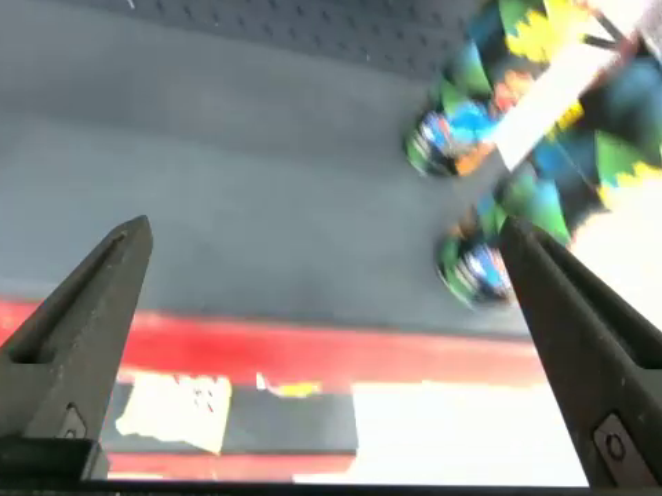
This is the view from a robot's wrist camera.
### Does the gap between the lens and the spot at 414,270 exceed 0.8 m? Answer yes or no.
No.

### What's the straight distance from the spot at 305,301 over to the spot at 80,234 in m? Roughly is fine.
From the spot at 305,301 to the spot at 80,234 it is 0.13 m.

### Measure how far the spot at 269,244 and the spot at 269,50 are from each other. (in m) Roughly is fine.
In the real scene, the spot at 269,244 and the spot at 269,50 are separated by 0.21 m, point to point.

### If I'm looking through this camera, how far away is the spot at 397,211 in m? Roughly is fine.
The distance between the lens and the spot at 397,211 is 0.34 m.

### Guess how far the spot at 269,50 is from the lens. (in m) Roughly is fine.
Seen from the camera, the spot at 269,50 lies at a depth of 0.41 m.

